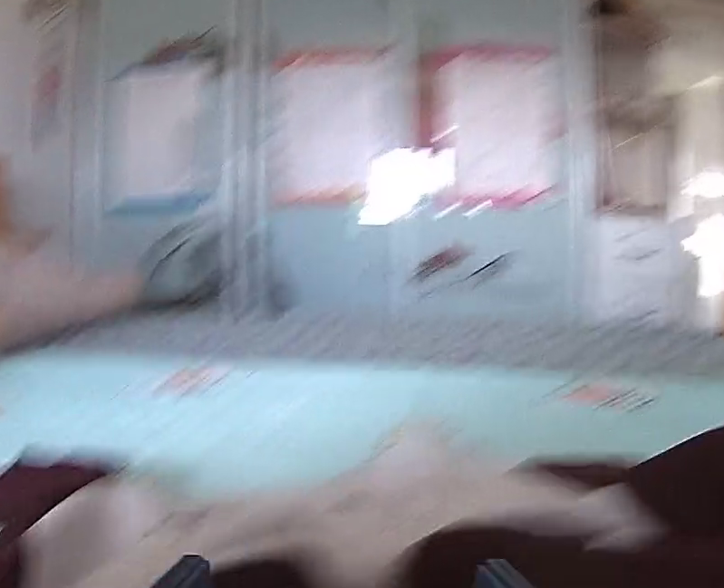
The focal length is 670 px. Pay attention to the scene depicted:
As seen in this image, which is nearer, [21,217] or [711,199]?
[21,217]

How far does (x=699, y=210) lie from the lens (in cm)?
304.7

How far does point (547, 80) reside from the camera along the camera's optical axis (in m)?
2.636

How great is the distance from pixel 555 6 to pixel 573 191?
0.813m

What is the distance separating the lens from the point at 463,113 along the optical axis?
8.637 ft

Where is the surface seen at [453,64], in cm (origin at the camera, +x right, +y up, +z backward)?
(36.5, 94.1, -262.7)

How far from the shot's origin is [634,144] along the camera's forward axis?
300.1 cm

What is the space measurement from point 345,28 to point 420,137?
1.802 feet

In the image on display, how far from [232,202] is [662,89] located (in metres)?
2.144

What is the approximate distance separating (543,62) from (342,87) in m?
0.828

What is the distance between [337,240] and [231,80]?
2.590 feet

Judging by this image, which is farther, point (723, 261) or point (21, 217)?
point (723, 261)

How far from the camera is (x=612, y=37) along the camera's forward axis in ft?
9.708

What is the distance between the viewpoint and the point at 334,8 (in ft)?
8.569

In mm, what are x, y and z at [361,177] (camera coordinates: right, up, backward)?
(-3, 461, -2630)

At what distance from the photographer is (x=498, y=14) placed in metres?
2.619

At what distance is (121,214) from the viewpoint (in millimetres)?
2604

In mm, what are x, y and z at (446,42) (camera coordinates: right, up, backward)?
(338, 1040, -2623)

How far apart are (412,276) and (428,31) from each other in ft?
3.344

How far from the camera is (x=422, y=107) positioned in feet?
8.630
